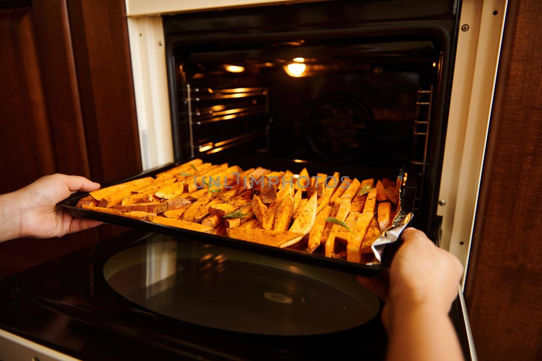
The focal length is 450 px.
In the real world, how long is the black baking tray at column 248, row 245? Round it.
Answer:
Approximately 42 cm.
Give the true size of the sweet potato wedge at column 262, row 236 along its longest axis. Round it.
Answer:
Approximately 8 cm.
